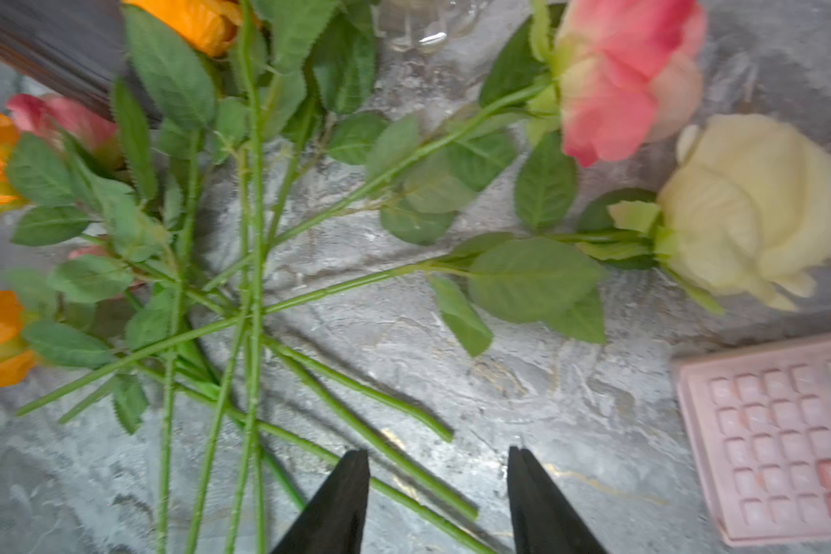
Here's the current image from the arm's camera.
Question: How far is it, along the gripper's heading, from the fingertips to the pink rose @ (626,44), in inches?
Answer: Approx. 3.7 inches

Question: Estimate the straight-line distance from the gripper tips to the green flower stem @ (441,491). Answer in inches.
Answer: Approx. 4.8 inches

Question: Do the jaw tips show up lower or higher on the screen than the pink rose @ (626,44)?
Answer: Lower

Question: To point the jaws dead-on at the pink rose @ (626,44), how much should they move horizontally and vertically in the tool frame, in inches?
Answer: 2.9 inches right, then 4.3 inches up

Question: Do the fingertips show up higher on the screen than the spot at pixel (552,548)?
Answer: Yes

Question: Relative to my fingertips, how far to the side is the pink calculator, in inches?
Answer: 6.4 inches right

